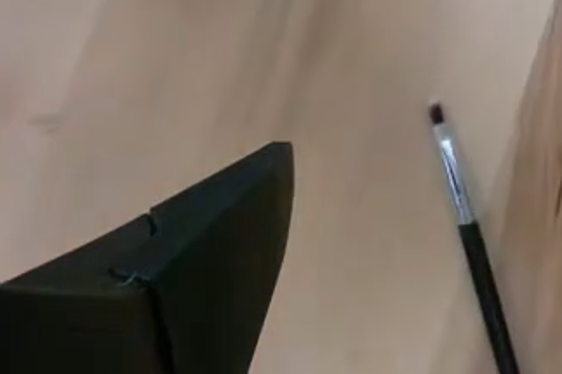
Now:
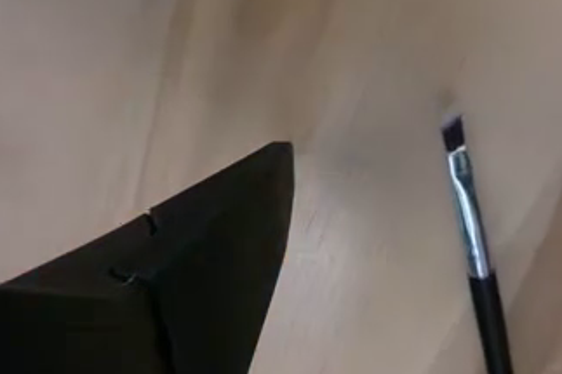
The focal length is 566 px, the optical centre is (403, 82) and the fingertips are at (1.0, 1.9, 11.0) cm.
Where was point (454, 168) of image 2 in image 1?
[440, 135]
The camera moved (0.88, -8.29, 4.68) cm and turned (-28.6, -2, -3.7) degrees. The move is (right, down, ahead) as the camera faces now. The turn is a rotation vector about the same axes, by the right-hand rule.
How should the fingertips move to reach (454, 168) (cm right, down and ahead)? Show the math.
Match in image 1: (440, 135)
Lens distortion: small
Corrected for the turn = (440, 135) rotated by (28.6, 2, 3.7) degrees = (470, -158)
Parallax in y = -158 - 168 = -326 px
Pixels from centre = -158 - 82 = -240 px
Depth = (focal length * move down - pixels from centre * move ahead) / parallax = (566 * (-8.29) - (-240) * 4.68) / (-326) = (-4692.14 - (-1123.2)) / (-326) = -3568.94 / (-326) = 10.9 cm
Right of the camera = (x - centre x) * depth / focal length = (454 - 403) * 10.9 / 566 = 1.0 cm
Down from the camera = (y - centre y) * depth / focal length = (168 - 82) * 10.9 / 566 = 1.7 cm
Offset = (right, down, depth) - fingertips = (1.0, 1.7, 10.9) - (1.0, 1.9, 11.0) = (0.0, -0.2, -0.1) cm
Between the fingers? yes
